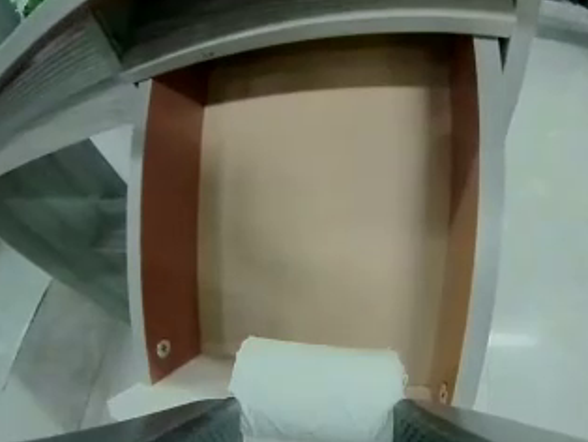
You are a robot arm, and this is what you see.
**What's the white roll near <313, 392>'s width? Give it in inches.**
~1.2 inches

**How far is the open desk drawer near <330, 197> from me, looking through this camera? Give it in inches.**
~6.7 inches

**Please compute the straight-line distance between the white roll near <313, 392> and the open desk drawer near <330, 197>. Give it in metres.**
~0.120 metres

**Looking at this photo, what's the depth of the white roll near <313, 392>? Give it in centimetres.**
~7.9 centimetres

